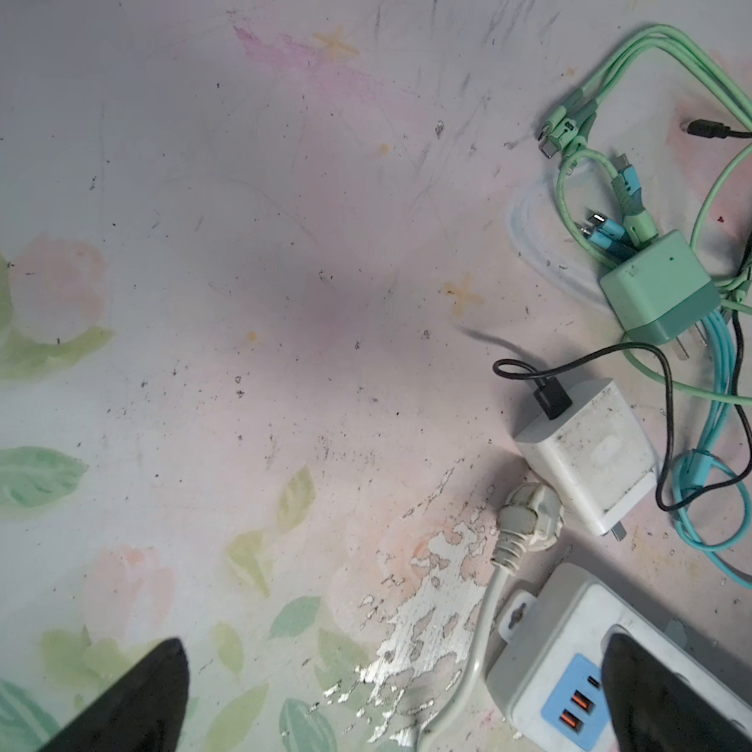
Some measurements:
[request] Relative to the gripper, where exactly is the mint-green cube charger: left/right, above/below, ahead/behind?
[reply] 5.8 in right; 1.6 in up; 6.5 in forward
